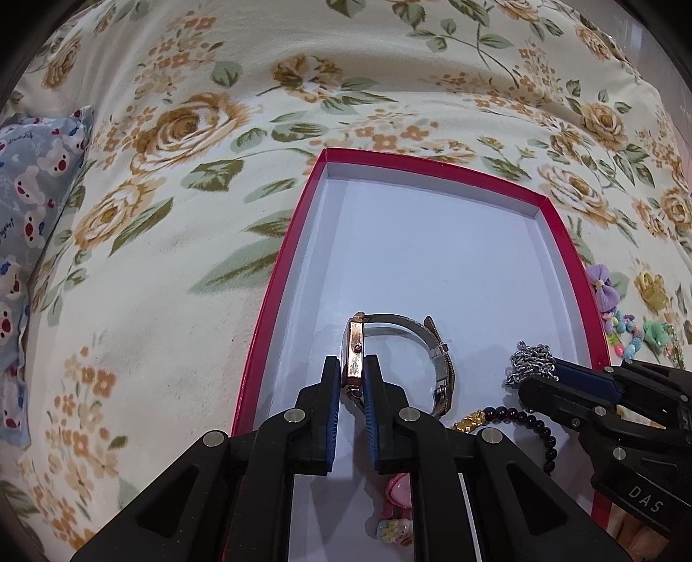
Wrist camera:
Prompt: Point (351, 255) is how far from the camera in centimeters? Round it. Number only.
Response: 18

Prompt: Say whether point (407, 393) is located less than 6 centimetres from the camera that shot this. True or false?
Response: false

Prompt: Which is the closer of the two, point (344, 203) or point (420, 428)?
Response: point (420, 428)

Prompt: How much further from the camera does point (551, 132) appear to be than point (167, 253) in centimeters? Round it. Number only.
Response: 13

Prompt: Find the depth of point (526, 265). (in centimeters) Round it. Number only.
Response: 19

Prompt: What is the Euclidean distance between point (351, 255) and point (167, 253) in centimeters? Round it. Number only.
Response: 16

